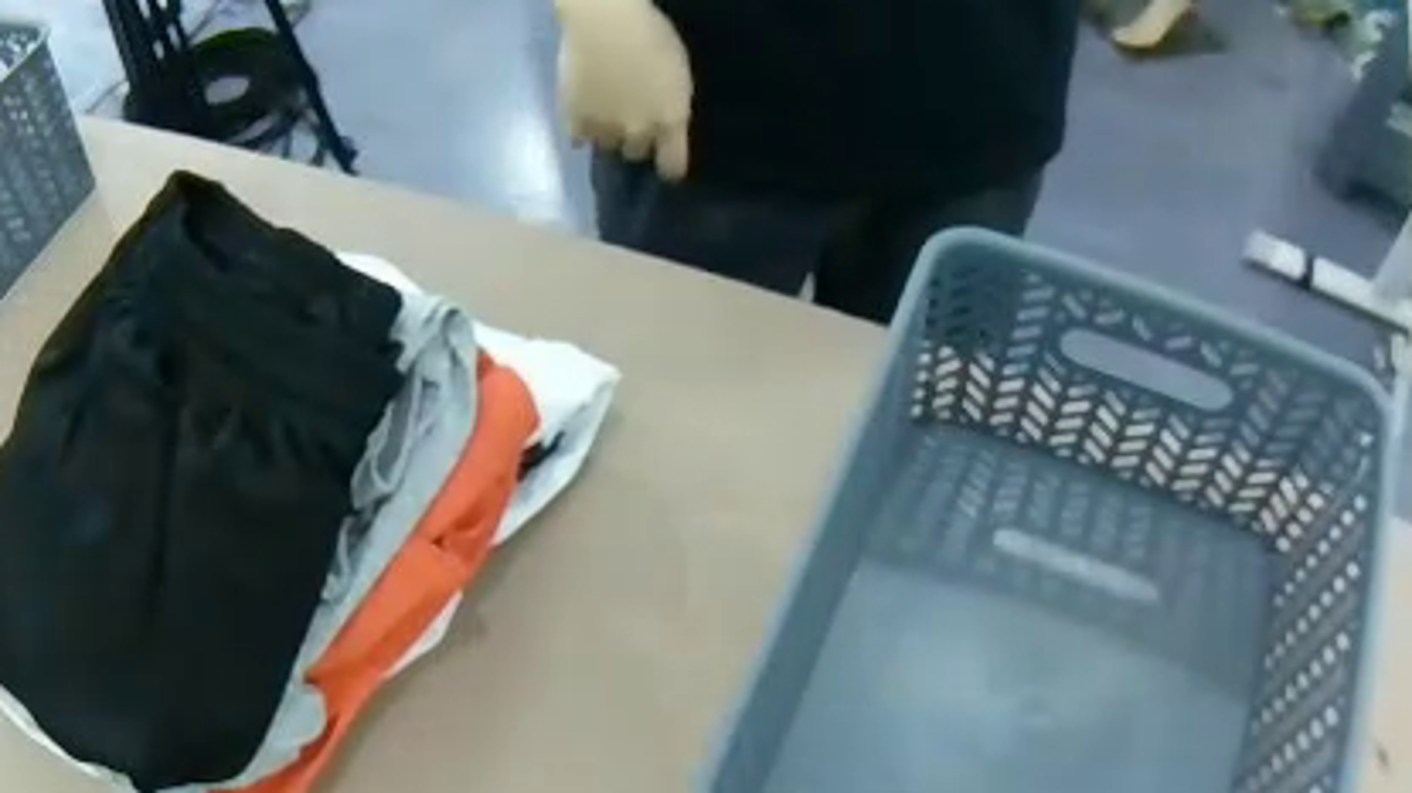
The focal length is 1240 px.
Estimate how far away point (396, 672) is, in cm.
57.1
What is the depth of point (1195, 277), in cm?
179.3
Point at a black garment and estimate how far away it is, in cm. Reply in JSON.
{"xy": [175, 495], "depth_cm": 44.8}
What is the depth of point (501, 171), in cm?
200.0
